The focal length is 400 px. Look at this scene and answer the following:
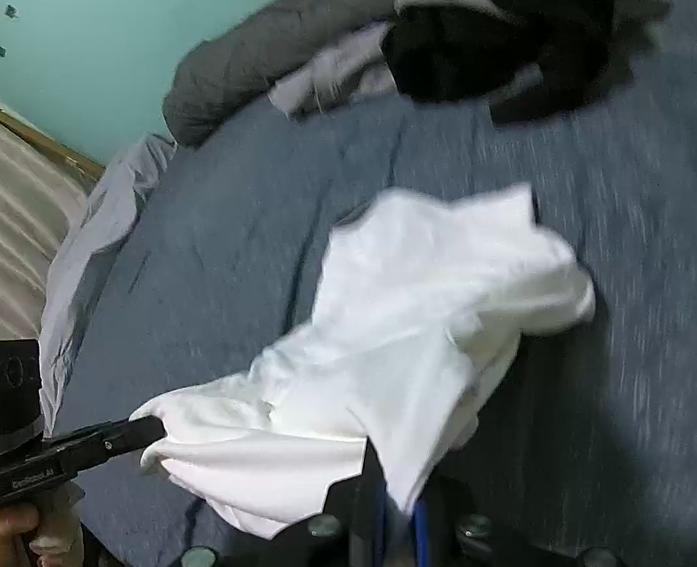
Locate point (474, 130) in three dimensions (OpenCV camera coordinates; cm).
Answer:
(13.7, -17.7, 41.9)

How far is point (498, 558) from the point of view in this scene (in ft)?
0.183

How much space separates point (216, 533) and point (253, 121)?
0.911m

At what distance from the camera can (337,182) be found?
53.4cm

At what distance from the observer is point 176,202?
1.041 meters

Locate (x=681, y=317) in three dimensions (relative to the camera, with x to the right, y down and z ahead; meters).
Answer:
(0.210, 0.014, 0.190)

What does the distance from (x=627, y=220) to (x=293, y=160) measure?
0.537 metres

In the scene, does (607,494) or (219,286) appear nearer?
(607,494)

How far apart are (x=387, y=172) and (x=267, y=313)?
221 millimetres

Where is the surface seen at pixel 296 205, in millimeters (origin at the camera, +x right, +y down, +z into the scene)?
(-76, -112, 568)

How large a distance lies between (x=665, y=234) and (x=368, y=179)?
34.5 cm

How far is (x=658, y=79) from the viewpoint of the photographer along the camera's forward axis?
0.944 feet

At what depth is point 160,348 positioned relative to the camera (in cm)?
64.3

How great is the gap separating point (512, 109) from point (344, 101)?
0.372 metres

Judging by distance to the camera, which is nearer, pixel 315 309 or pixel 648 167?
pixel 648 167

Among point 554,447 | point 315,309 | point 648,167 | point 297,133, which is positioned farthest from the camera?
point 297,133

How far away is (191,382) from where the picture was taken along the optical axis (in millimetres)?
527

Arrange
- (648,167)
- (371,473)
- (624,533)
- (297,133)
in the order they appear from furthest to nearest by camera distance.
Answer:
(297,133) > (648,167) > (624,533) > (371,473)

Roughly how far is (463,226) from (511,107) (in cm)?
17.1

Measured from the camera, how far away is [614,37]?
35.8 cm

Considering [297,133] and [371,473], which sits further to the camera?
[297,133]

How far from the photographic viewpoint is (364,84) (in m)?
0.636

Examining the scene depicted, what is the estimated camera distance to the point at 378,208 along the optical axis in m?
0.402
